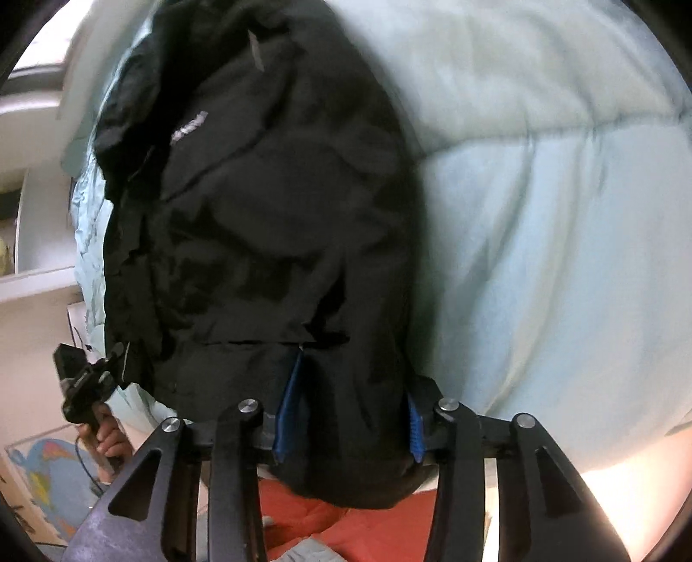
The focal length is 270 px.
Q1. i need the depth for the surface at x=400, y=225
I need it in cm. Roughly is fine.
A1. 10 cm

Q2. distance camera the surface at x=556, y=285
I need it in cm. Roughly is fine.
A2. 9 cm

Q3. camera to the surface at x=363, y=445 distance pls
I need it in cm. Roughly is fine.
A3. 8 cm

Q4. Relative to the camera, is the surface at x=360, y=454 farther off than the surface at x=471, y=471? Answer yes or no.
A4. yes

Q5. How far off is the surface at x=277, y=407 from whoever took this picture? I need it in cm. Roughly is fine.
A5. 8 cm

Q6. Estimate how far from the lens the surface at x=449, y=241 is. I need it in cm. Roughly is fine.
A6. 11 cm

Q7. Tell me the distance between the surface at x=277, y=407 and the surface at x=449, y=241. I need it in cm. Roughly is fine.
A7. 9 cm

